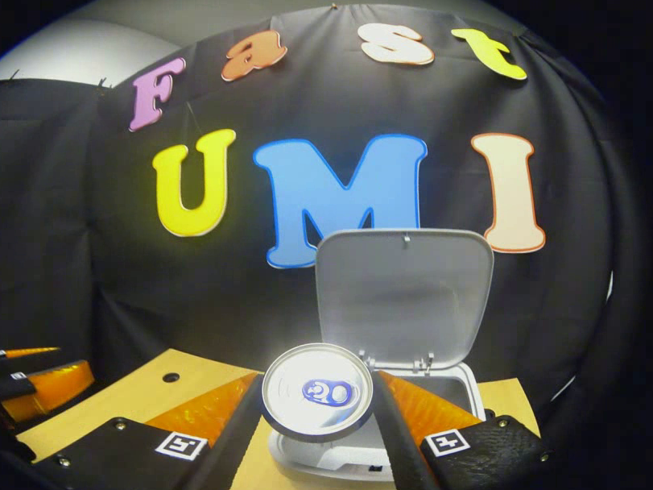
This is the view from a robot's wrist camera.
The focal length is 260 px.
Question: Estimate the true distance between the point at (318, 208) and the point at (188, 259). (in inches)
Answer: approximately 14.2 inches

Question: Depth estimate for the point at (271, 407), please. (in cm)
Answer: approximately 10.8 centimeters

